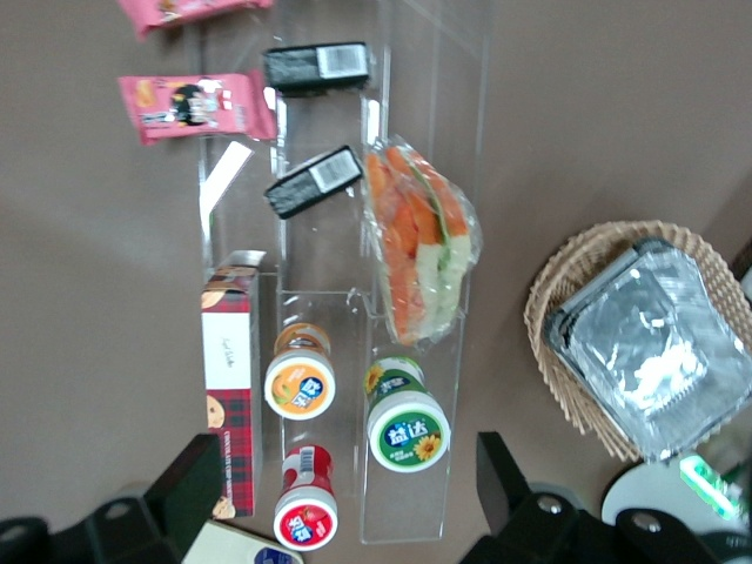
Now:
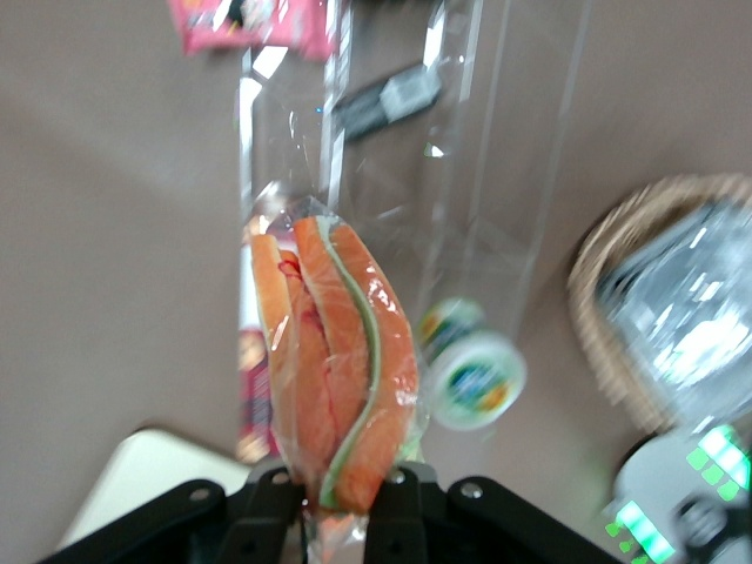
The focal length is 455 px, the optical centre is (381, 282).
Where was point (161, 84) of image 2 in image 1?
[126, 171]
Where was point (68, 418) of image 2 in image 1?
[47, 489]
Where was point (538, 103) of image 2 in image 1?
[472, 165]
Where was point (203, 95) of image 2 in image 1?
[165, 179]
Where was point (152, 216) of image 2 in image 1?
[122, 289]
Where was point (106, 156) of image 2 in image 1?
[78, 238]
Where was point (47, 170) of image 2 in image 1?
[24, 254]
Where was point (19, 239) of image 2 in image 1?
out of view
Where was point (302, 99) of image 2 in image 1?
[252, 177]
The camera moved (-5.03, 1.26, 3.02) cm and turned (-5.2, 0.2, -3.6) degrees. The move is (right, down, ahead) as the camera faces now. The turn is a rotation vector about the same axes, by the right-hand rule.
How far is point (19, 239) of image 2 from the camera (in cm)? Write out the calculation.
Same point in image 1: out of view, so can't triangulate
Depth by eye ≈ 45.0 cm
